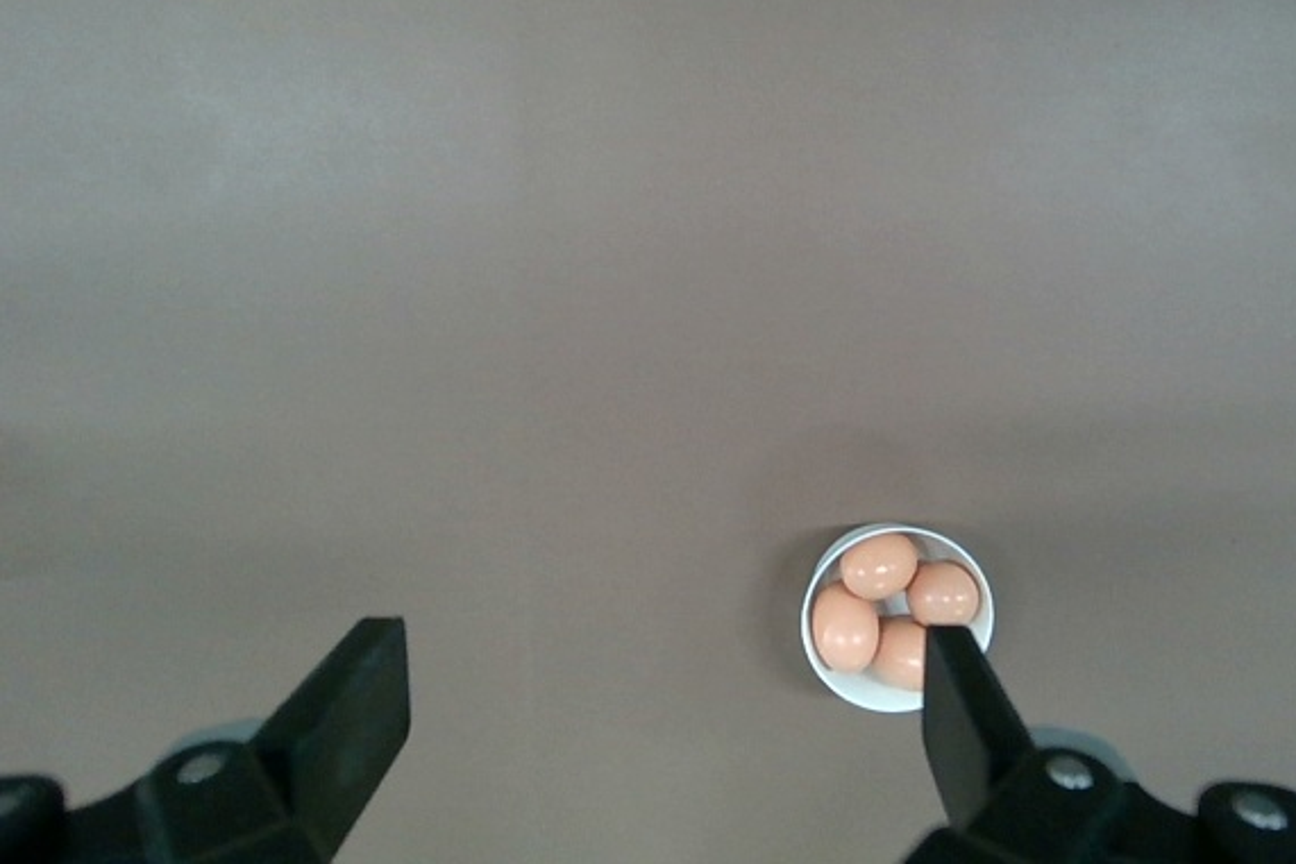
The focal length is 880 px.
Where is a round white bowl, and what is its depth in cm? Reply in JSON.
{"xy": [865, 692], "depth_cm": 53.7}
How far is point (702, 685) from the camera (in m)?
0.582
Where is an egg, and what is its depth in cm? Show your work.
Position in the image: (845, 620)
Edge pixels: (844, 588), (844, 670)
Apparent size = 670 - 588 = 82 px
Real size ≈ 4.8 cm
Depth = focal length × real size / apparent size = 880 × 4.8 / 82 = 51.5 cm
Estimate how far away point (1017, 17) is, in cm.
54.1
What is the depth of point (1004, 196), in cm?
55.3
